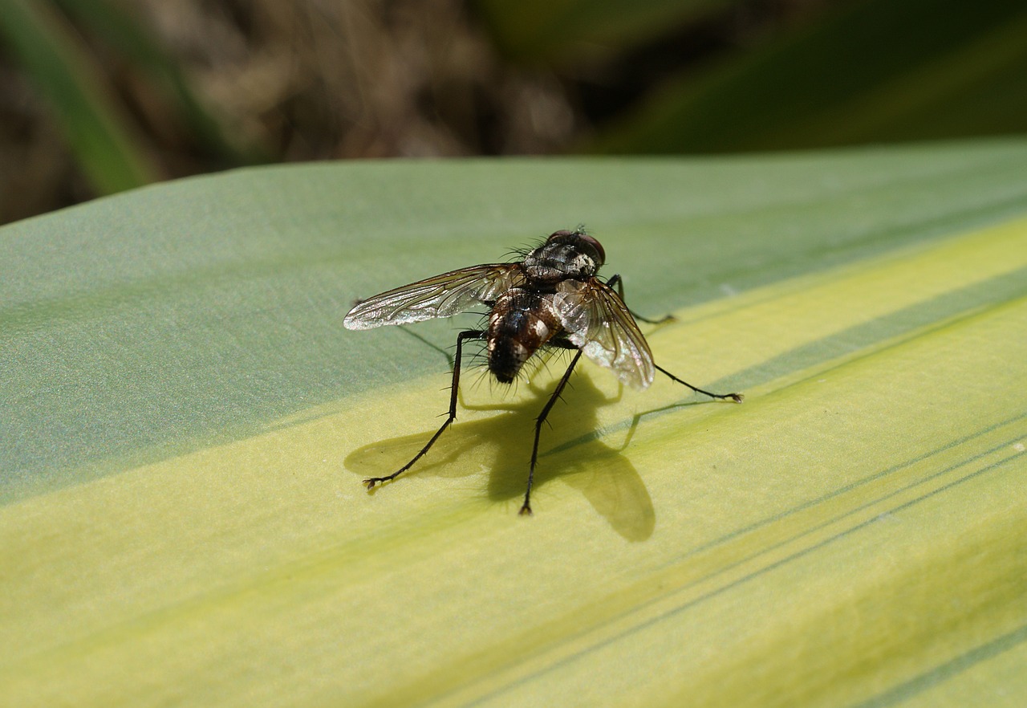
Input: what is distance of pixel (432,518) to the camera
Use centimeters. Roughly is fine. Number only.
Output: 4
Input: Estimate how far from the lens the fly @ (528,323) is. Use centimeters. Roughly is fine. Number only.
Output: 5
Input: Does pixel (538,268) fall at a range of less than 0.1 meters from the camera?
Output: yes
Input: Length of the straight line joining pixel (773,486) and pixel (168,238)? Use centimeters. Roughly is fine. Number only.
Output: 3
